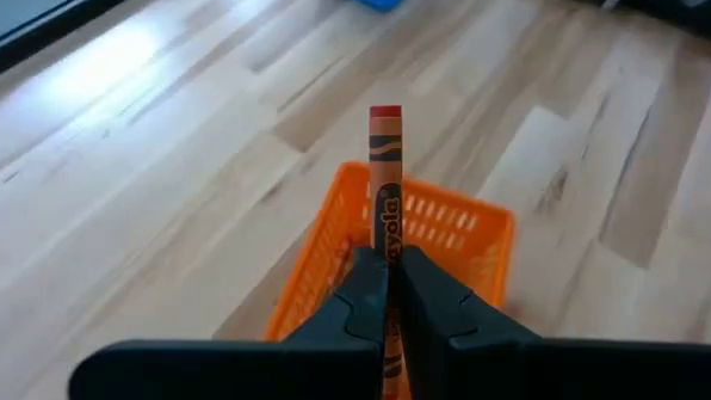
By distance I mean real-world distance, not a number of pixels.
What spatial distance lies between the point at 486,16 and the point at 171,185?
35.9cm

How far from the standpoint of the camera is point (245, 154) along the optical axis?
0.317 meters

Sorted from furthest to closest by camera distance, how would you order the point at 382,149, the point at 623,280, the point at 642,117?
the point at 642,117 > the point at 623,280 > the point at 382,149

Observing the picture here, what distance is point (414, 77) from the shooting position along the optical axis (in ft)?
1.204

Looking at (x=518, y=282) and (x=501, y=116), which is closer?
(x=518, y=282)

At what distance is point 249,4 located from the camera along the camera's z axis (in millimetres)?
408

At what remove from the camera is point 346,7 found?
41.1cm

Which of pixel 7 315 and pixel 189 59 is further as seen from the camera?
pixel 189 59

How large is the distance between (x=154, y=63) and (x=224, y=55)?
2.57 inches

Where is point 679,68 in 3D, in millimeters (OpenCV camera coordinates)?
(328, -133, 387)

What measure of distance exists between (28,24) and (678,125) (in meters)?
0.610

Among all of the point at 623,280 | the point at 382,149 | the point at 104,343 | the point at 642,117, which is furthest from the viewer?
the point at 642,117

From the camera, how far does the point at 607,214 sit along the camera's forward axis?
0.994ft

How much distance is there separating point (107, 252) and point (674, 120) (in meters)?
0.491

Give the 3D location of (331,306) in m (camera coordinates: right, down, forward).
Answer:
(-0.004, 0.019, 0.069)

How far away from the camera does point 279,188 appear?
0.995ft

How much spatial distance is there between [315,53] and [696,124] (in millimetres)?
361

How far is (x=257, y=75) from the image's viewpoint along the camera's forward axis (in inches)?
14.12

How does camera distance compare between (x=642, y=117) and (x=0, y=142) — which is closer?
(x=0, y=142)

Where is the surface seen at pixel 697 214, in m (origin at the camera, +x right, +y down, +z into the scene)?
(0.274, 0.011, 0.306)

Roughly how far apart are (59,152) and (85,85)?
73 millimetres

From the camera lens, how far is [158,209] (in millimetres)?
290

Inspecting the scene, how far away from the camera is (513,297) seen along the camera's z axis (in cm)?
26.9
